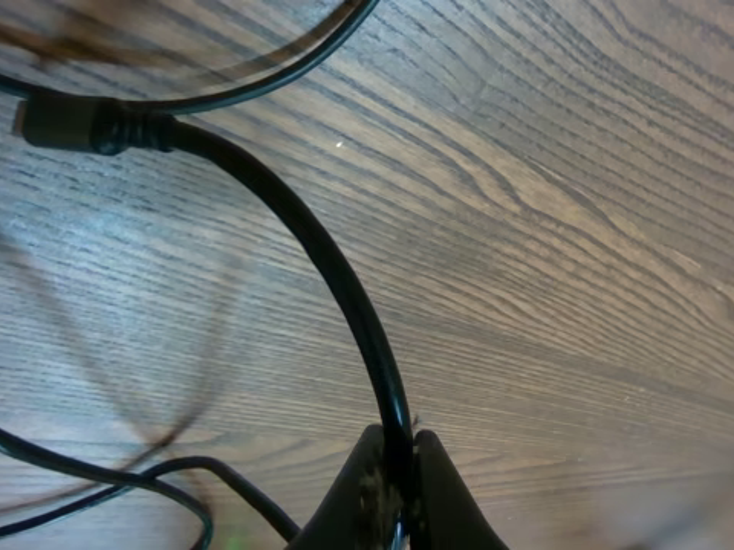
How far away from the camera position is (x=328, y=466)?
0.863 ft

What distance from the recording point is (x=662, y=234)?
21.2 cm

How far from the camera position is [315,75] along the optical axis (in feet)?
0.435

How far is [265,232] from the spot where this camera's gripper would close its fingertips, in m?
0.090

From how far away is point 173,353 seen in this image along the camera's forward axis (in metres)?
0.183

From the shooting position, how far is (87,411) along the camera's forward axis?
0.192m

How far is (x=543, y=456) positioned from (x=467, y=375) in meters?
0.138

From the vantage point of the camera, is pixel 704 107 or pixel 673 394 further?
pixel 673 394

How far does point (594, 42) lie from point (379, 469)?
14.0 cm

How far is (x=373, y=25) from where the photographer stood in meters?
0.128

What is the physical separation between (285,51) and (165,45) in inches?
1.08

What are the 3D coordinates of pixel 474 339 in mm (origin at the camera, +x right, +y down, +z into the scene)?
(50, 30, 225)

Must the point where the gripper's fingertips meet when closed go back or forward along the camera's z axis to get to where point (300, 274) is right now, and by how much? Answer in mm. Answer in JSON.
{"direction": "forward", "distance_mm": 80}

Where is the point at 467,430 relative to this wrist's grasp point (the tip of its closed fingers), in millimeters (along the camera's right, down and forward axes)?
(50, 54, 184)

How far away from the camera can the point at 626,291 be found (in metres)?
0.233

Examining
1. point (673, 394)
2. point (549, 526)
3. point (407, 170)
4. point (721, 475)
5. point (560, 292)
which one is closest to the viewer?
point (407, 170)

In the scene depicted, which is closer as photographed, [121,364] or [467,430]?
[121,364]

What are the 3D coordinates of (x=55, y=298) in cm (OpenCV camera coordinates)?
(-9.3, 0.7, 15.7)

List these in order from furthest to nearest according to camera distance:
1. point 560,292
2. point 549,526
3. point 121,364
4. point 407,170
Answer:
point 549,526, point 560,292, point 121,364, point 407,170

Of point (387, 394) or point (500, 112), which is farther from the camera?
point (500, 112)

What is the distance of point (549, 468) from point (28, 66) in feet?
1.191

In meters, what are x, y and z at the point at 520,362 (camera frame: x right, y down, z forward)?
(0.079, 0.045, 0.248)

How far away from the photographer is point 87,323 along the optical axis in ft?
0.543

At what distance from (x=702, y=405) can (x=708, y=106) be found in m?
0.278

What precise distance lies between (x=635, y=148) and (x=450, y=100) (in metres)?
0.081

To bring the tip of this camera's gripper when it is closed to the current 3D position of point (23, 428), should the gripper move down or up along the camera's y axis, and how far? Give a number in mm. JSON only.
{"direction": "down", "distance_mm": 21}

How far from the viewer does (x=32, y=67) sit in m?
0.117
